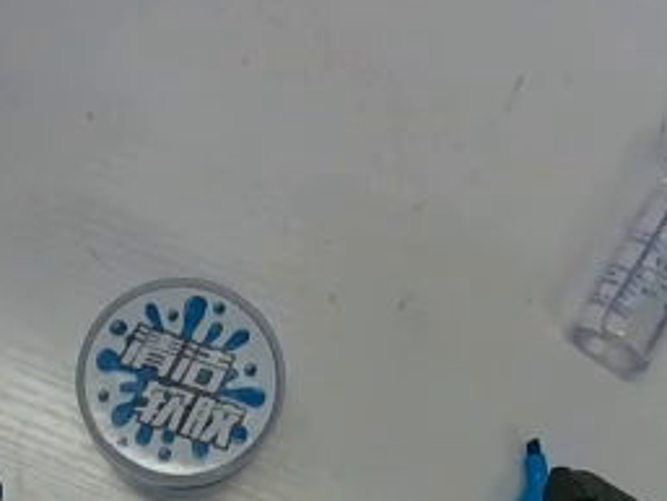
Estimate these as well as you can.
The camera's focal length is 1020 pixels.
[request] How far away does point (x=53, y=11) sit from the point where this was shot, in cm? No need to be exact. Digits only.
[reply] 41
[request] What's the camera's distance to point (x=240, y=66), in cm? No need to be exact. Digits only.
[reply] 41
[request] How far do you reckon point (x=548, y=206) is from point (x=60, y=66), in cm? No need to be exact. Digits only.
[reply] 20
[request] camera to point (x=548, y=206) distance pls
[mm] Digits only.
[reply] 416
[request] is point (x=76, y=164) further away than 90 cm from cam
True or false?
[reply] false
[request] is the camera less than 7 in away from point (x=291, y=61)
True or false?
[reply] false
